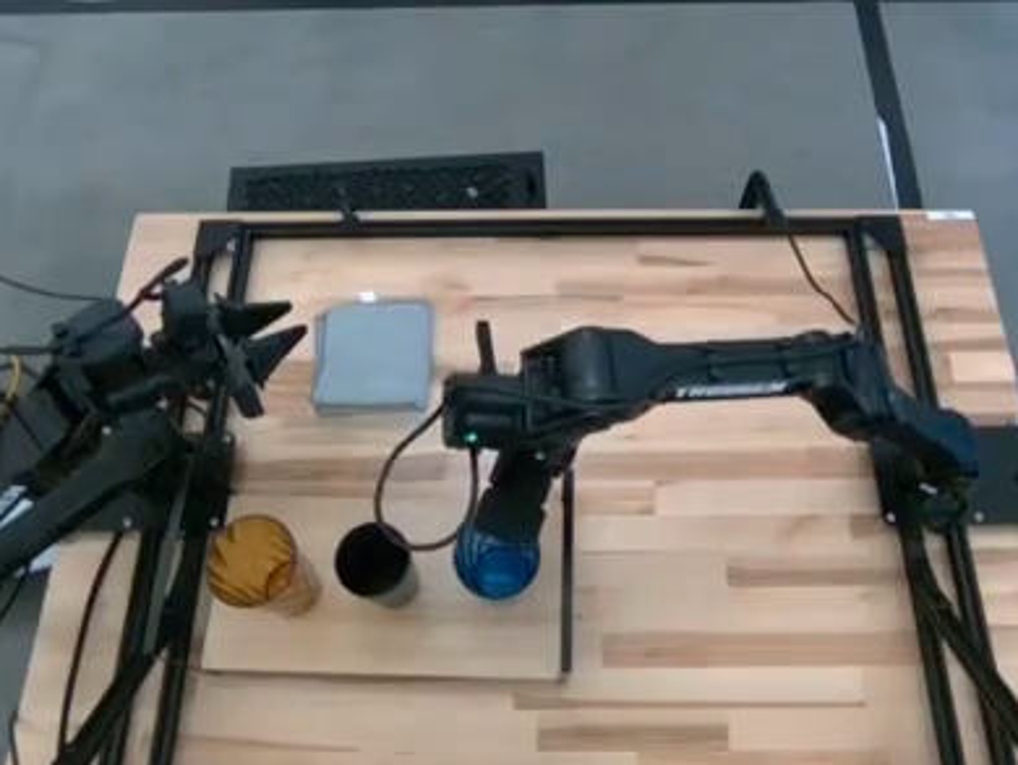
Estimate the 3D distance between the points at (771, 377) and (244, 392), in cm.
48.7
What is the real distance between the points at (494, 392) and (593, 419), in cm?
8.5
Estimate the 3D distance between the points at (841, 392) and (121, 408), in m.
0.666
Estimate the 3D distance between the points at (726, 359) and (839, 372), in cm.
9.0
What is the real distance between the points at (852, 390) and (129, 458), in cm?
73.4
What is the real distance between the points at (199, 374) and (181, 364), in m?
0.021
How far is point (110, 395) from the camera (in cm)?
79.6
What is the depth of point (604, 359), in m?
0.640
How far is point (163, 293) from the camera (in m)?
0.819
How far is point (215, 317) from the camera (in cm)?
88.4
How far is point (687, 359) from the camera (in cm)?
65.7
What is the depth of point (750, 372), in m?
0.656
